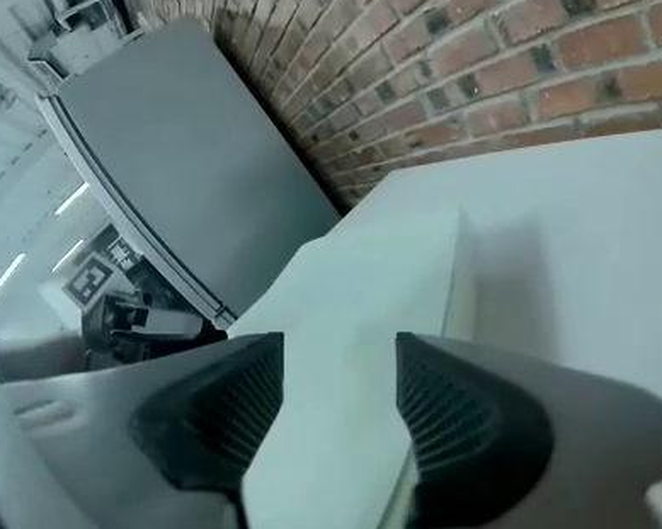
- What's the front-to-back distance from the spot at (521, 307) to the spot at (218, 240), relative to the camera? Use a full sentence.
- Depth-wise, the spot at (218, 240) exceeds the spot at (521, 307) by 53 centimetres.
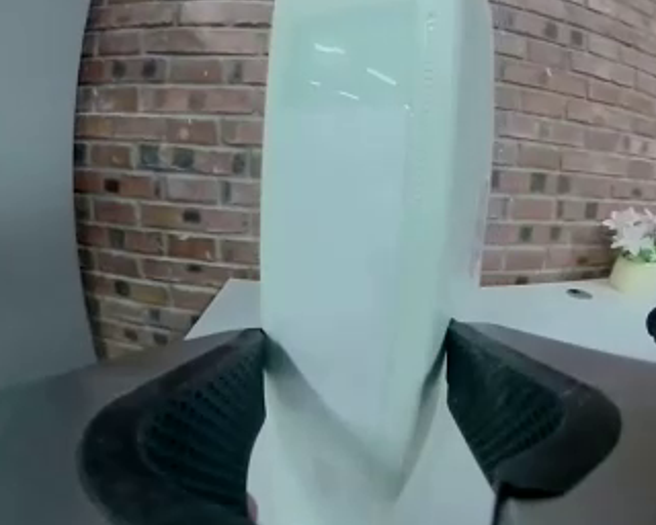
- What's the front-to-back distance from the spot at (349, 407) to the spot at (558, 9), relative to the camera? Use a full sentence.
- Depth-wise, the spot at (558, 9) exceeds the spot at (349, 407) by 33 centimetres.
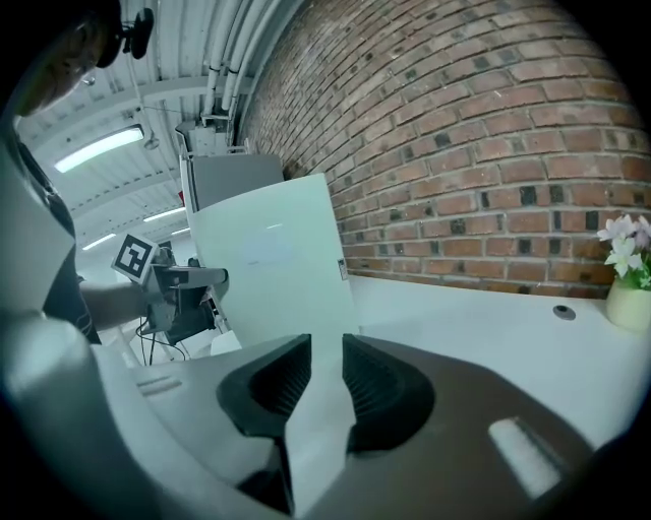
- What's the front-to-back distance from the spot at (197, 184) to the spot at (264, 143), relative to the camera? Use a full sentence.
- Depth-wise, the spot at (264, 143) exceeds the spot at (197, 184) by 51 centimetres.
